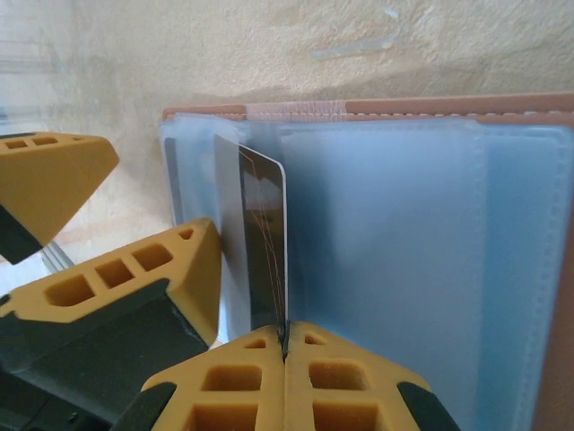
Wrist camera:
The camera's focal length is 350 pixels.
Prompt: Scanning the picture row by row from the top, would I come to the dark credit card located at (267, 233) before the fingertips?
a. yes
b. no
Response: a. yes

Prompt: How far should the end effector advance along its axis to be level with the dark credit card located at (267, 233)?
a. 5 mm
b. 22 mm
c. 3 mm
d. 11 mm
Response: b. 22 mm

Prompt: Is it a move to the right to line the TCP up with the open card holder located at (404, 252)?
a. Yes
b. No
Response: a. Yes

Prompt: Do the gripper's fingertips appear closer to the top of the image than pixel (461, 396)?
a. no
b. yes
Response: b. yes

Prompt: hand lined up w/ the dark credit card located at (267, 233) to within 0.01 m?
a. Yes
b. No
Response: b. No

